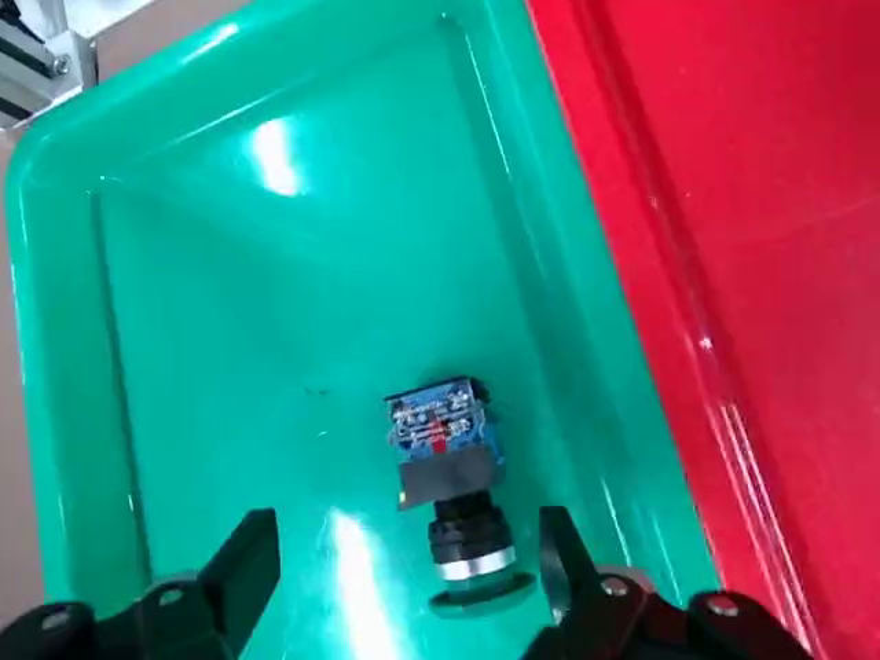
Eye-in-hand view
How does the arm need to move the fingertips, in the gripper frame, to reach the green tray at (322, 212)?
4.6 cm left, then 9.9 cm up, then 9.9 cm forward
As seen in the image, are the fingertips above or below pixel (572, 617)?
above
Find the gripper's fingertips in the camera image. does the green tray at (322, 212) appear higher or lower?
higher
